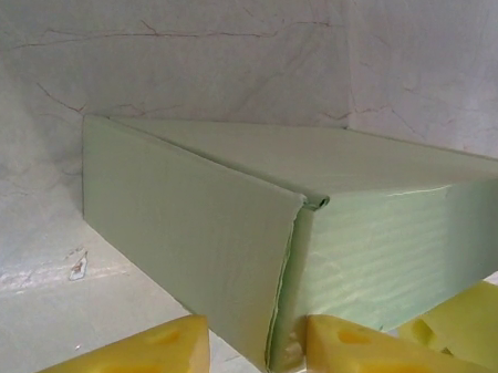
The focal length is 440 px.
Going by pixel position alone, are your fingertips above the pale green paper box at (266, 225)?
no

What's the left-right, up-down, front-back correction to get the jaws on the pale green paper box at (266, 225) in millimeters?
2 right, 25 up, 5 forward

